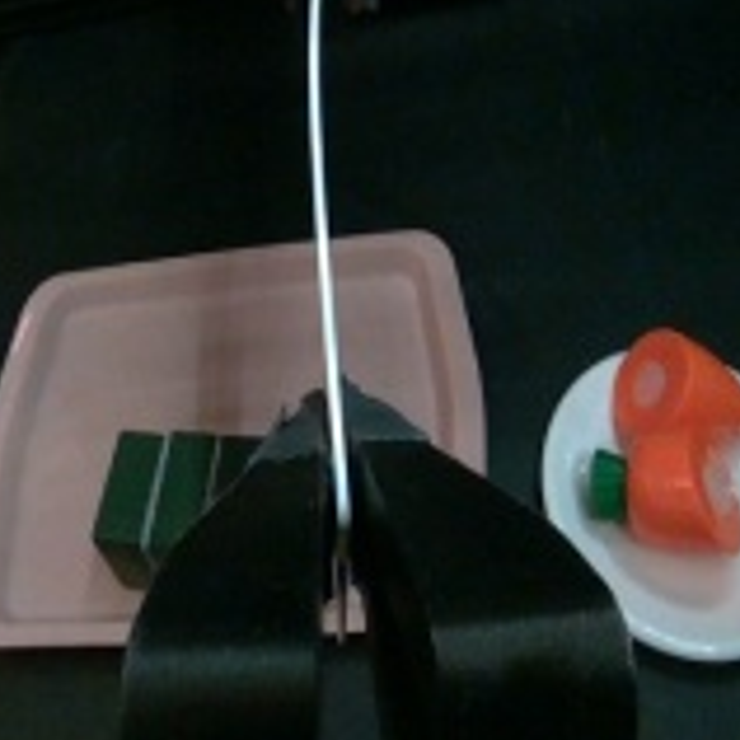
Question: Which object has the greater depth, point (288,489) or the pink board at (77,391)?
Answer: The pink board at (77,391) is the more distant one.

